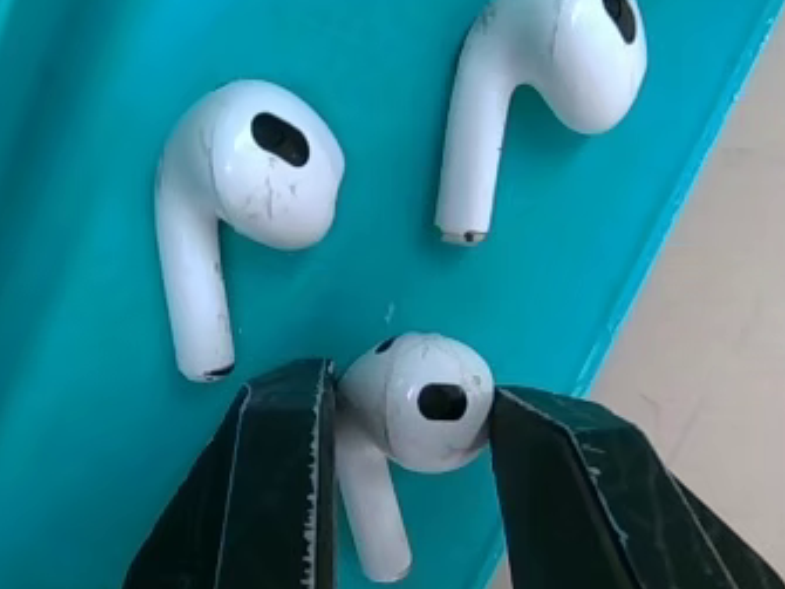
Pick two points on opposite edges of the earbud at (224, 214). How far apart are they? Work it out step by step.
True size ≈ 2.4 cm
Edges: (166, 299), (303, 103)
Size in pixels = sqrt((303 - 166)^2 + (299 - 103)^2) = 239 px
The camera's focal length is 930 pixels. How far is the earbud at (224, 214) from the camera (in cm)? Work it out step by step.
Distance = focal length * true size / size in pixels = 930 * 2.4 / 239 = 9.3 cm
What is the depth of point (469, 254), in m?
0.111
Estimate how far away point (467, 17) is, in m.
0.102
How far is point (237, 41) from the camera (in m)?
0.096
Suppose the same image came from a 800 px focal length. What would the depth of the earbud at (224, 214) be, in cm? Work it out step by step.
Distance = focal length * true size / size in pixels = 800 * 2.4 / 239 = 8.0 cm
